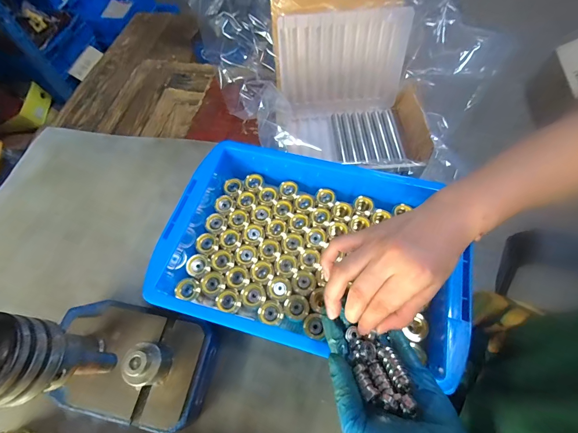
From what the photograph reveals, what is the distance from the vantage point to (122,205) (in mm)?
502

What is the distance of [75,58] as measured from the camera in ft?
4.01

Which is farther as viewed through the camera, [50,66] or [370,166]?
[50,66]

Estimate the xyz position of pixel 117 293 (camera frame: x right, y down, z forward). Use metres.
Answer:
(-0.255, 0.114, 0.431)

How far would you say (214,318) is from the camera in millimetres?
313

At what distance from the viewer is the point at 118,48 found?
74.4 cm

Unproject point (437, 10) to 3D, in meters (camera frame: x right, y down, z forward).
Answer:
(0.226, -0.315, 0.443)

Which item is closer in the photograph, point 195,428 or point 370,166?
point 195,428

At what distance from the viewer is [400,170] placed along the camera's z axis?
1.543ft

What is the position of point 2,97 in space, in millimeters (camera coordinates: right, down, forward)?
(-1194, -495, 1211)

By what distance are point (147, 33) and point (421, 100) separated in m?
0.73

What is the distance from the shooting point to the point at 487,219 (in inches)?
9.96

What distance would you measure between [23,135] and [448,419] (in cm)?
158.4

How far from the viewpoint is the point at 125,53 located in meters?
0.73

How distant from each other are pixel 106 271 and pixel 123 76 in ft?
1.62

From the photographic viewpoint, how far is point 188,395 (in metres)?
0.34

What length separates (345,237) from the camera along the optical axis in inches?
10.54

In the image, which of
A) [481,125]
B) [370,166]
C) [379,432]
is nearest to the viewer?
[379,432]

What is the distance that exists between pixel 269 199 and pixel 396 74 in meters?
0.33

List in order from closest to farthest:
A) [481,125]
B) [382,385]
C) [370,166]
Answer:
[382,385] < [370,166] < [481,125]

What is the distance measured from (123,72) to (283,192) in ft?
1.87

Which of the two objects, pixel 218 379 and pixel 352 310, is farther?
pixel 218 379

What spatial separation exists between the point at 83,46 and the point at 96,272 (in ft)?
4.21
